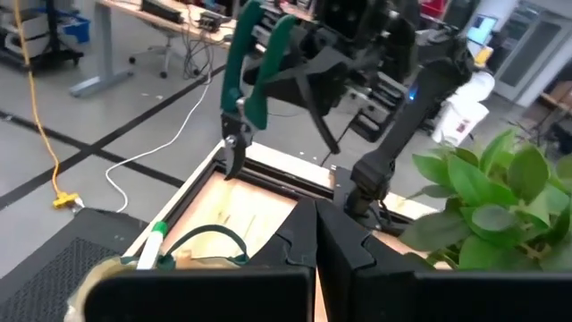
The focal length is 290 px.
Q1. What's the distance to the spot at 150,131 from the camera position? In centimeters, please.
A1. 215.6 cm.

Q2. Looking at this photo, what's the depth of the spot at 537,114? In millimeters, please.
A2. 4881 mm.

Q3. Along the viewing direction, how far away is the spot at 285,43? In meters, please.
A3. 0.219 m.

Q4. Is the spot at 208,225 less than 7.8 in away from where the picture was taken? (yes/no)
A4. No.

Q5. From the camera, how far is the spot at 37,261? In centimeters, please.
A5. 57.5 cm.

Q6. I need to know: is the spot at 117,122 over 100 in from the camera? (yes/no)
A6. No.

